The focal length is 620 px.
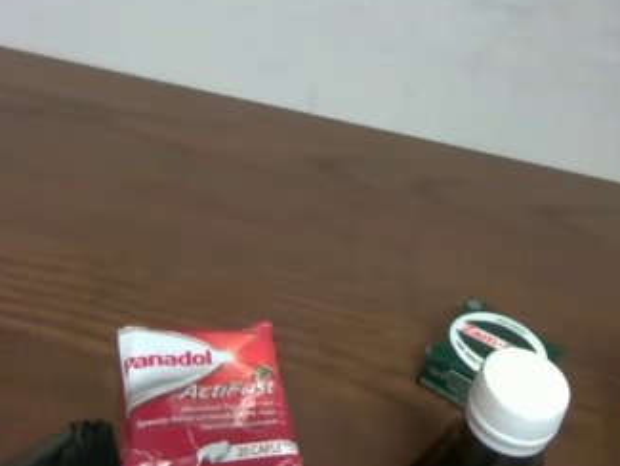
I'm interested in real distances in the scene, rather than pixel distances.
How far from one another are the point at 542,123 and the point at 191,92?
33.9cm

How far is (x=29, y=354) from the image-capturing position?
0.321 metres

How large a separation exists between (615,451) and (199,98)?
46.2cm

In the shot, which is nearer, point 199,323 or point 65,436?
point 65,436

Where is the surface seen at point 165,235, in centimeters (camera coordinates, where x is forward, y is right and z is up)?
(41.6, -9.1, -0.2)

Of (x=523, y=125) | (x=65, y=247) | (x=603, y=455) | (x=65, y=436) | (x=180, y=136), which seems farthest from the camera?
(x=523, y=125)

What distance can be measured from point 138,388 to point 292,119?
37.7 centimetres

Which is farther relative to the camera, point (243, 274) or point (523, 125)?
point (523, 125)

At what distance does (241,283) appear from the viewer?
0.388m

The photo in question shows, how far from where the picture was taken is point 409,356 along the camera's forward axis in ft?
1.159

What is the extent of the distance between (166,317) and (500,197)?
0.313m

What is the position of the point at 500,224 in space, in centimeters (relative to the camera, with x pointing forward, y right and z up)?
(49.4, 15.7, 0.7)

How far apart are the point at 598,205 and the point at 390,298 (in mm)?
275

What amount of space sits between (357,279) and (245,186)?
0.420 ft

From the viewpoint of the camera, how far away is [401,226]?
1.536 feet

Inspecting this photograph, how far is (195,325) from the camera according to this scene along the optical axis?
1.156 feet

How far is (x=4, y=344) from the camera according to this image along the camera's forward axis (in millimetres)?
324

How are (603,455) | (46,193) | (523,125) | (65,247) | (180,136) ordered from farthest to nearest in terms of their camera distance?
(523,125) → (180,136) → (46,193) → (65,247) → (603,455)

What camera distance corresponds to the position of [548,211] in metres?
0.525

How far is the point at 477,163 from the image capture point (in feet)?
1.902

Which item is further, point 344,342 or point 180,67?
point 180,67

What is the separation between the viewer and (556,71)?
1.805 feet

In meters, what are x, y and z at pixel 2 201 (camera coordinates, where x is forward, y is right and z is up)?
(0.422, -0.192, 0.020)
